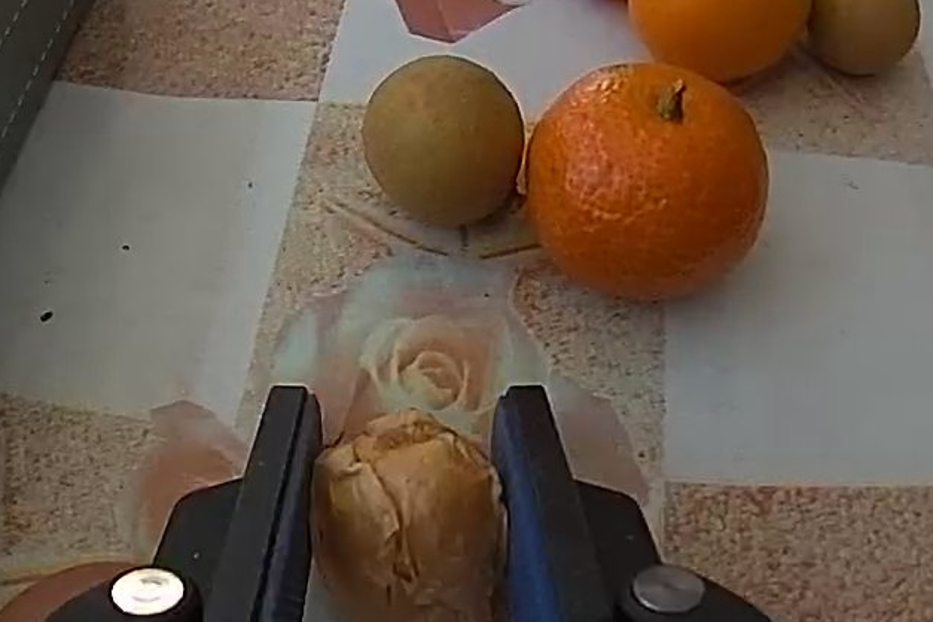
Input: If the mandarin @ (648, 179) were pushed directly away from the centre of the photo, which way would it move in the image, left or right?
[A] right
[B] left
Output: [A]
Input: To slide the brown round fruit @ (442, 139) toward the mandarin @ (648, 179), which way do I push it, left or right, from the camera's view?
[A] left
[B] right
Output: [B]
